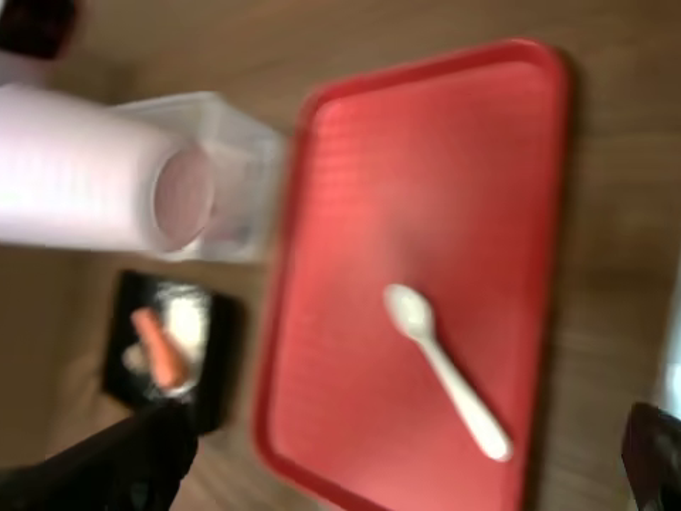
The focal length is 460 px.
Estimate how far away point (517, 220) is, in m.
0.355
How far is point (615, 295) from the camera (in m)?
0.307
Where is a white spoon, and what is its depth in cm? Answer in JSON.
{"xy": [406, 304], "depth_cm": 39.4}
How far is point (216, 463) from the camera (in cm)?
54.1
